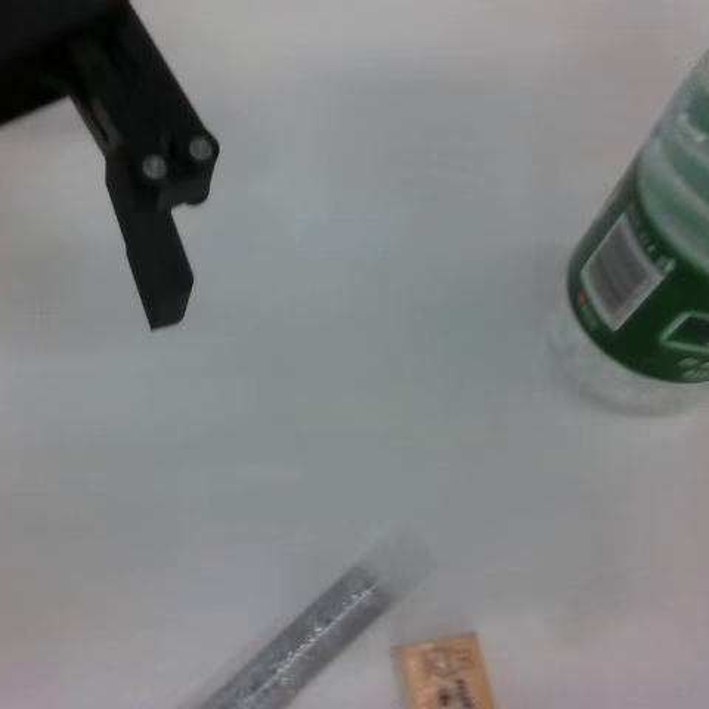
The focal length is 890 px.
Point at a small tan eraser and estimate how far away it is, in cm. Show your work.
Location: (445, 675)
Edges: (402, 685), (484, 669)
Span in pixels = sqrt((484 - 402)**2 + (685 - 669)**2) = 84 px
True span ~ 2.3 cm
Depth = focal length * true span / span in pixels = 890 * 2.3 / 84 = 24.4 cm
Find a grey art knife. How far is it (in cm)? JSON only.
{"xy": [316, 635], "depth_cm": 23.9}
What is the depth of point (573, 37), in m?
0.351
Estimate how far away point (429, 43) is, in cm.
34.4
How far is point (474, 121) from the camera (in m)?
0.329
